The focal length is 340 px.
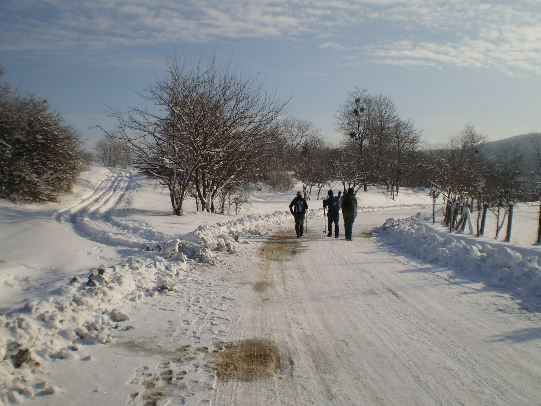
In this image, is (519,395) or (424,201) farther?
(424,201)

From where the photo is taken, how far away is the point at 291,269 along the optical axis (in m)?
7.99

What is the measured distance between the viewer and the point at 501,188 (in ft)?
62.1

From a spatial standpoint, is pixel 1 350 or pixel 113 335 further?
pixel 113 335

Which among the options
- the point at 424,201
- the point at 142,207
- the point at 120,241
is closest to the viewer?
the point at 120,241

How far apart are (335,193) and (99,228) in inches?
1380

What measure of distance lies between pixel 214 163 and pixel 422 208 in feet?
95.0

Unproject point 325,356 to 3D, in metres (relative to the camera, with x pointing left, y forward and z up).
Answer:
(-0.62, 3.90, -1.73)

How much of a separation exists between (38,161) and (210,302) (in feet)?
85.2

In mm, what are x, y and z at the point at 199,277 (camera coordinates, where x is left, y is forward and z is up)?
(1471, 7088, -1537)

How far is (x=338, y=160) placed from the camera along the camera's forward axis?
49459 mm

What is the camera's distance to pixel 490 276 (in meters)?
6.98

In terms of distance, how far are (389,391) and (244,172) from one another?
58.2ft

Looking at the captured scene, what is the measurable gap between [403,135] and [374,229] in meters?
44.9

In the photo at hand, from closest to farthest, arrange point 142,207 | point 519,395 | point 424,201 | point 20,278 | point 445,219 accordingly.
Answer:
point 519,395, point 20,278, point 445,219, point 142,207, point 424,201

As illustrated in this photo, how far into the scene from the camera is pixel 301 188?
49.7 m

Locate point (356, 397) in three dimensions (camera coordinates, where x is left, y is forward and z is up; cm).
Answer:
(-78, 314, -177)

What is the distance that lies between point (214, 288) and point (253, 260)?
8.45 ft

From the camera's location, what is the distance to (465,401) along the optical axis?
122 inches

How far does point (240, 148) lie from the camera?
18.7 m

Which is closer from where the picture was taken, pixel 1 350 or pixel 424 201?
pixel 1 350

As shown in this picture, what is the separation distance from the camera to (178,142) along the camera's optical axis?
1718cm

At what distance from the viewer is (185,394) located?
3157 mm
